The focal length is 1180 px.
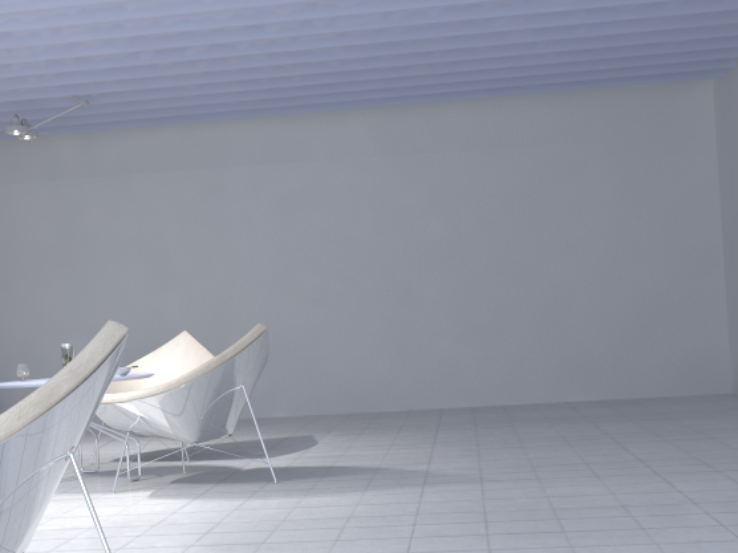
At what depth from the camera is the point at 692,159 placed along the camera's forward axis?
9.65m

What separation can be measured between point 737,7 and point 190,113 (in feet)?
13.5

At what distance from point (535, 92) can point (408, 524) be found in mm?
5784

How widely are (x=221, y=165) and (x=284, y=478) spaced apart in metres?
4.77

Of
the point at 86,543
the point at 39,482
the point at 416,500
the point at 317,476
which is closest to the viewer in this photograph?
the point at 39,482

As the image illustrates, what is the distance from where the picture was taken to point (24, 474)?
240 cm

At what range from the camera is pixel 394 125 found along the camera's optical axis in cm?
986

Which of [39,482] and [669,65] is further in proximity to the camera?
[669,65]

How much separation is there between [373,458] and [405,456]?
0.17m

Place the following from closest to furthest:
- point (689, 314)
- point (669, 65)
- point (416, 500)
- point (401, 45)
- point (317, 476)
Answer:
point (416, 500)
point (317, 476)
point (401, 45)
point (669, 65)
point (689, 314)

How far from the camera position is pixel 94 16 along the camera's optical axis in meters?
6.38

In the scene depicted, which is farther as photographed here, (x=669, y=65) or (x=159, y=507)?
(x=669, y=65)

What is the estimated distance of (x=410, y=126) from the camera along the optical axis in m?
9.85

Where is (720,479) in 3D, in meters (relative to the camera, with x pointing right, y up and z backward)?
(1.43, -0.83, -4.84)

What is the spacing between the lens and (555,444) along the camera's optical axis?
6.47 meters

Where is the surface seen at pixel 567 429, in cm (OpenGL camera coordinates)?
(123, -95, -734)

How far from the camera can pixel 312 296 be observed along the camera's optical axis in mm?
9854

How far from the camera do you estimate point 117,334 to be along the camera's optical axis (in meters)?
2.58

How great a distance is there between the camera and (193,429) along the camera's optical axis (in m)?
5.43

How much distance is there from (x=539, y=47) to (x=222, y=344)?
3719 mm

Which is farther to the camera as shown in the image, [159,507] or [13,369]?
[13,369]

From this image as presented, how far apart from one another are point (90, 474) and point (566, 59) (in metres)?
4.32

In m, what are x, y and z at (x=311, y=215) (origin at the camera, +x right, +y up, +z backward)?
(-0.49, 0.51, -9.88)
